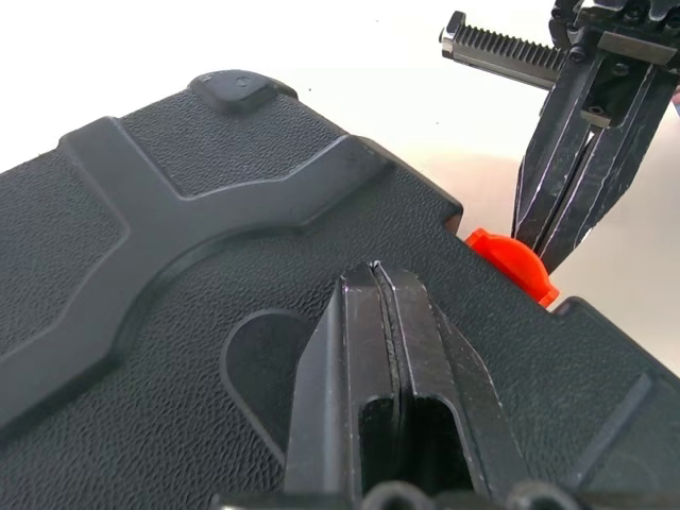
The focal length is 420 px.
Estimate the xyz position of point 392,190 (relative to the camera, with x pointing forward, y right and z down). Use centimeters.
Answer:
(11.4, 1.5, -1.8)

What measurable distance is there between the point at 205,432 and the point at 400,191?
0.074 metres

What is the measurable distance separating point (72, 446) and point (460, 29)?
17.4 centimetres

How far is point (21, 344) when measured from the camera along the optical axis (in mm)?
90

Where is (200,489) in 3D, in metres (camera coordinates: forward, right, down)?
(0.074, -0.024, 0.041)

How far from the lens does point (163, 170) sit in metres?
0.115

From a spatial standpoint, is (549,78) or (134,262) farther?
(549,78)

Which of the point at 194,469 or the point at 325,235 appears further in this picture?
the point at 325,235

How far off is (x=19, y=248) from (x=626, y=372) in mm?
145

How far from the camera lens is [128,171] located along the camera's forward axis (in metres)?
0.114

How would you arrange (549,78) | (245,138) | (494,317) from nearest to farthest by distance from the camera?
(494,317) < (245,138) < (549,78)

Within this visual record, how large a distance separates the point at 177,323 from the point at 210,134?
5.9 centimetres

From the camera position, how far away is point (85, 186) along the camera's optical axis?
0.112 metres

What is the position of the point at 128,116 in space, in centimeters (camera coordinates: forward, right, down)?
(12.7, -6.4, -4.3)

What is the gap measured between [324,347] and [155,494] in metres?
0.042

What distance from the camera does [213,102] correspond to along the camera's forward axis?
128mm

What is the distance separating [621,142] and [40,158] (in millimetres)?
164

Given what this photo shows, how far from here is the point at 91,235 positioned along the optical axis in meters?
0.104

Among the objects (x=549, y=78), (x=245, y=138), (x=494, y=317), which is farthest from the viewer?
(x=549, y=78)

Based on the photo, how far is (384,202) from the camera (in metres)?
0.112

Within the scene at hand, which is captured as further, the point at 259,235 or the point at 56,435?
the point at 259,235

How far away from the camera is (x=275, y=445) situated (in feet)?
0.254

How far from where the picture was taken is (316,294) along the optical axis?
96mm
